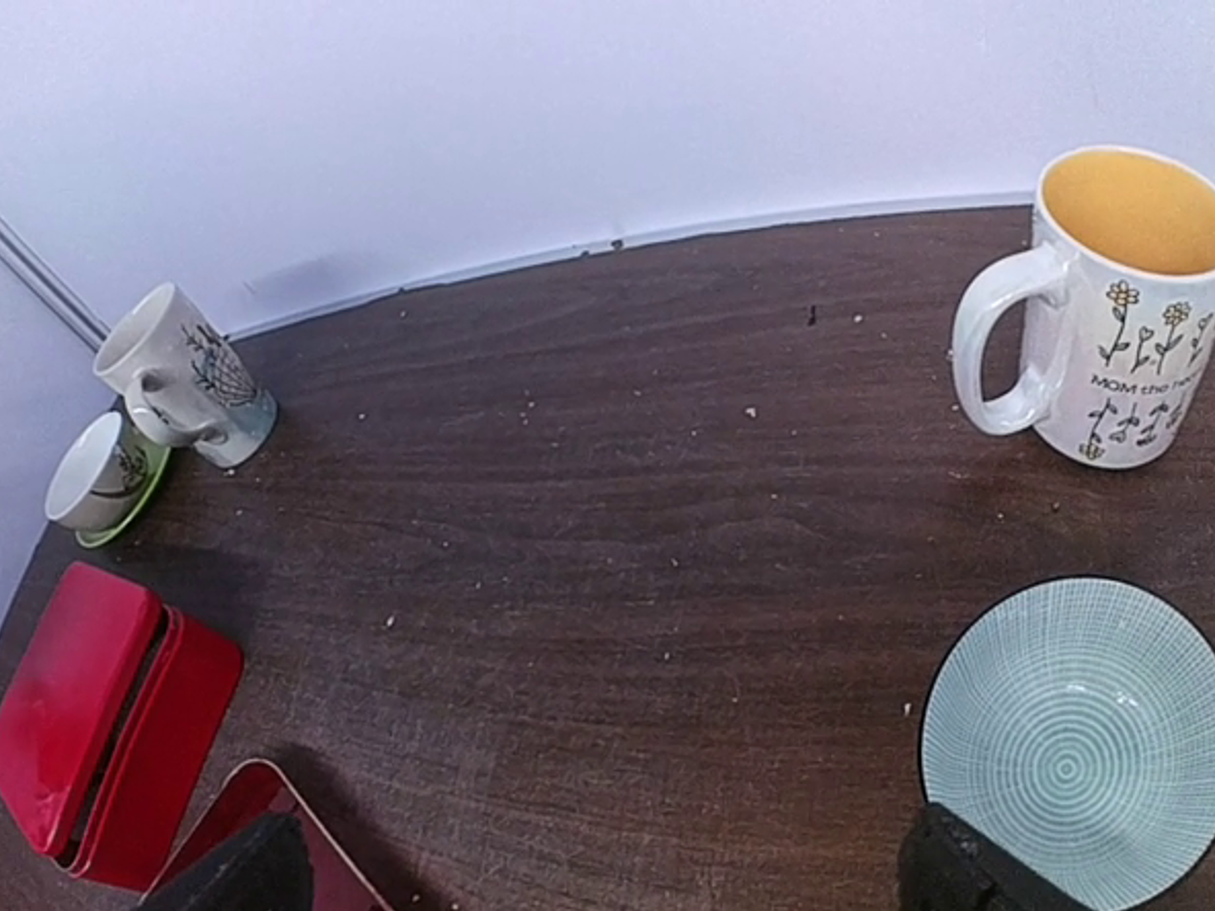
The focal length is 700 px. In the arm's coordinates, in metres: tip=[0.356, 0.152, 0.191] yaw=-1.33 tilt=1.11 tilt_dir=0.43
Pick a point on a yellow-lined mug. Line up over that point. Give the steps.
Yellow-lined mug: pixel (1125, 306)
Going straight down, the gripper lands at: (776, 903)
Gap right in the image ≈ 0.171 m
Gap up in the image ≈ 0.150 m
Image right, in the arm's axes = (cos(yaw), sin(yaw)) = (cos(-1.33), sin(-1.33)) = (0.238, -0.971)
Image up, in the arm's axes = (-sin(yaw), cos(yaw)) = (0.971, 0.238)
Move = gap right × image right + gap up × image up = 0.171 × (0.238, -0.971) + 0.150 × (0.971, 0.238) = (0.186, -0.130) m
New position = tip + move = (0.356, 0.152) + (0.186, -0.130) = (0.542, 0.022) m
Distance to move = √(0.186² + (-0.130)²) = 0.227 m
Already lined up (within 0.02 m)? 0.227 ≥ 0.02, so no
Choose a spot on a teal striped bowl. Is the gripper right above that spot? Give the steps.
Teal striped bowl: pixel (1078, 741)
Going straight down, the gripper lands at: (776, 903)
Gap right in the image ≈ 0.122 m
Gap up in the image ≈ 0.034 m
Image right, in the arm's axes = (cos(yaw), sin(yaw)) = (cos(-1.33), sin(-1.33)) = (0.238, -0.971)
Image up, in the arm's axes = (-sin(yaw), cos(yaw)) = (0.971, 0.238)
Move = gap right × image right + gap up × image up = 0.122 × (0.238, -0.971) + 0.034 × (0.971, 0.238) = (0.062, -0.110) m
New position = tip + move = (0.356, 0.152) + (0.062, -0.110) = (0.418, 0.042) m
Distance to move = √(0.062² + (-0.110)²) = 0.126 m
Lined up (within 0.02 m)? 0.126 ≥ 0.02, so no
